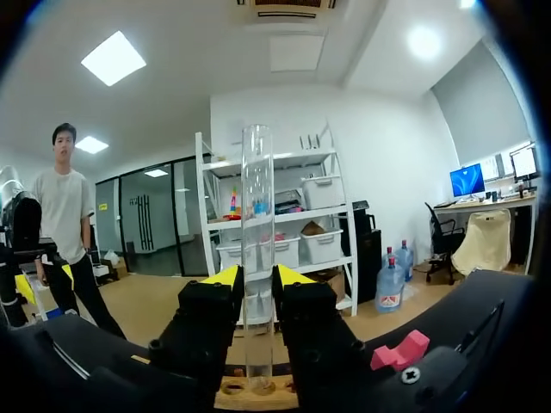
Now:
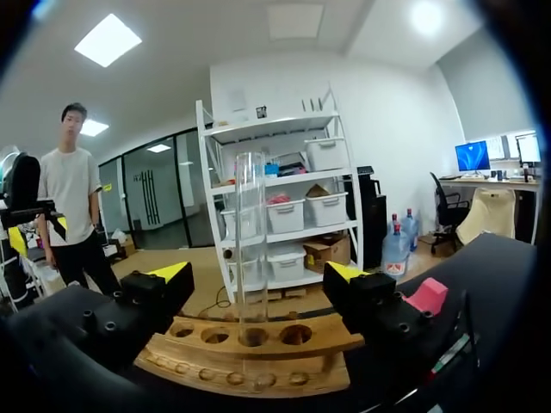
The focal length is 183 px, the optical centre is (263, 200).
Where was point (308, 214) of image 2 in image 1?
[303, 252]
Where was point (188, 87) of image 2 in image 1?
[189, 115]
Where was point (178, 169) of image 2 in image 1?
[174, 196]
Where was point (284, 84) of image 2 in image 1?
[283, 119]
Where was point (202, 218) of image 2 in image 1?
[196, 246]
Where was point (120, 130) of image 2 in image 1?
[120, 151]
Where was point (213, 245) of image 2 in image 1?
[206, 275]
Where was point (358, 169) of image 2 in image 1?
[353, 204]
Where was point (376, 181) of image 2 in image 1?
[371, 216]
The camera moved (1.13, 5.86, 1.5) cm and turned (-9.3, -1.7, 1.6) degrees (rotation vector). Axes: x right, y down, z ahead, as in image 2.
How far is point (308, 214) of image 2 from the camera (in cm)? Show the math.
In image 1: (303, 252)
Lens distortion: small
With the camera's turn undone = (303, 252) rotated by (9.3, 1.7, -1.6) degrees = (308, 220)
Parallax in y = 220 - 214 = 6 px, too small to triangulate
Depth ~ 145.8 cm
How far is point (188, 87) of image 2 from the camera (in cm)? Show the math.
In image 1: (189, 115)
Lens distortion: too large to triangulate
Depth ~ 217.8 cm
